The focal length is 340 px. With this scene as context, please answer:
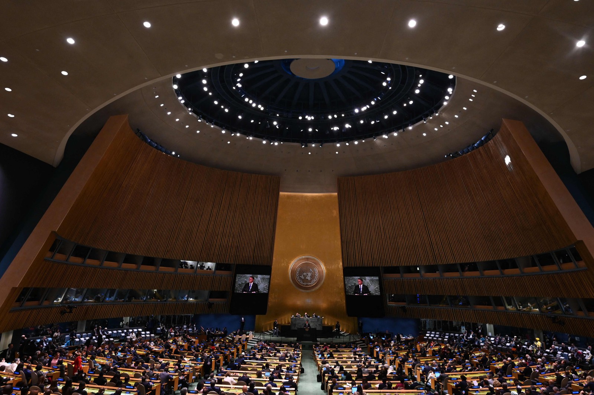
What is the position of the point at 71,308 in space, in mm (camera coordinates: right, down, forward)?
(-9552, 4709, 14633)

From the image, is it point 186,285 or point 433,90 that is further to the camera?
point 186,285

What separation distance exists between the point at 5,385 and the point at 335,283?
19.6m

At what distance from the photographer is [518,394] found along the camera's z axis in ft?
27.2

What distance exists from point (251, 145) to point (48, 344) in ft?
44.6

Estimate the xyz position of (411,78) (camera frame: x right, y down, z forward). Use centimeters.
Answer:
(524, -542, 1573)

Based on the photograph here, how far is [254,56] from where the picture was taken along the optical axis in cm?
942

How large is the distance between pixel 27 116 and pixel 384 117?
51.0ft

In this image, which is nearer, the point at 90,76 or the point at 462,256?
the point at 90,76

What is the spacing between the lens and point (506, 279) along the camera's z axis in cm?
1611

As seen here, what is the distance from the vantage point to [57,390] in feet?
24.9

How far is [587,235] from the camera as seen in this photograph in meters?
11.9

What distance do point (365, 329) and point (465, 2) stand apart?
69.0ft

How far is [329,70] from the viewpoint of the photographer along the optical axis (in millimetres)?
16422

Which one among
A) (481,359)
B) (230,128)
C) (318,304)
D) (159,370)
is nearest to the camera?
(159,370)

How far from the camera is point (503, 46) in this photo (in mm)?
8383

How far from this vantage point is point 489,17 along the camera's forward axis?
7.58 meters

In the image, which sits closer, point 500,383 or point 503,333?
point 500,383

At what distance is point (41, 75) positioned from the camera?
9.38 metres

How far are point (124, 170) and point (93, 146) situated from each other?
1902 millimetres

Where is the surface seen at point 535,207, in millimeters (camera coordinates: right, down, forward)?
(9654, 405, 13938)

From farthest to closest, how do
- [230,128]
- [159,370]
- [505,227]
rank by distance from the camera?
1. [230,128]
2. [505,227]
3. [159,370]

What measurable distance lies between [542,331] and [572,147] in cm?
1079
